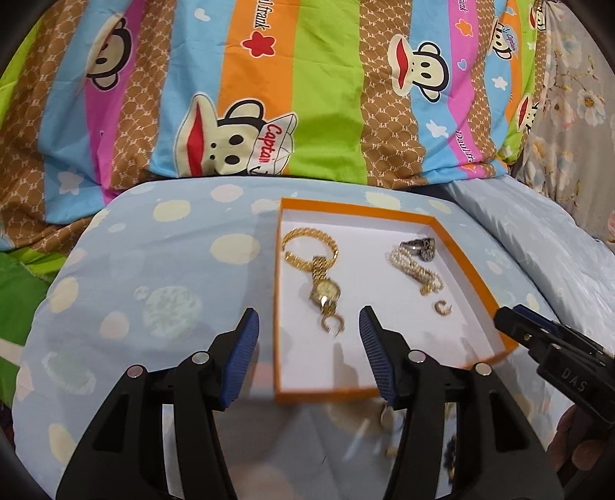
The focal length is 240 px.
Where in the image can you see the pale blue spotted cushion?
[154, 269]

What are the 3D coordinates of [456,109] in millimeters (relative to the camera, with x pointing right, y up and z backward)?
(409, 387, -470)

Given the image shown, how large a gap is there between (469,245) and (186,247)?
0.383 m

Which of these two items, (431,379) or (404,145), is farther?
(404,145)

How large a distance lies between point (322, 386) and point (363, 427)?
0.134ft

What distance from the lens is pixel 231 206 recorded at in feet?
0.939

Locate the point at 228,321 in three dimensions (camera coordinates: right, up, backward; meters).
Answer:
(-0.059, -0.054, -0.166)

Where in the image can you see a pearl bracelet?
(413, 269)

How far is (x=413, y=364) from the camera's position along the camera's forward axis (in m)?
0.069

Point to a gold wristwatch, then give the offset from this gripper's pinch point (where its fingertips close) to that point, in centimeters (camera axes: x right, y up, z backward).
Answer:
(325, 294), offset (1.5, -0.1, -5.7)

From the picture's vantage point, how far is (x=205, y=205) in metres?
0.280

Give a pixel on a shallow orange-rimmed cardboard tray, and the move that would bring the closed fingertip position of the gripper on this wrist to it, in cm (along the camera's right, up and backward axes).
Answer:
(477, 277), offset (18.1, 0.6, -7.4)

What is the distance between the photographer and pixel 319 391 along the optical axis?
10.6cm

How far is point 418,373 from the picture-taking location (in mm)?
66

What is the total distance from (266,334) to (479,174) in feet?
2.112

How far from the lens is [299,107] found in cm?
37.2

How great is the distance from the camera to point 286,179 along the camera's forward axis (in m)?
0.370

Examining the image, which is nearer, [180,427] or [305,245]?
[180,427]

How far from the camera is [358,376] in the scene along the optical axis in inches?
5.74

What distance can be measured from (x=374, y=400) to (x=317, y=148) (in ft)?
1.307

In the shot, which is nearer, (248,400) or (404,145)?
(248,400)
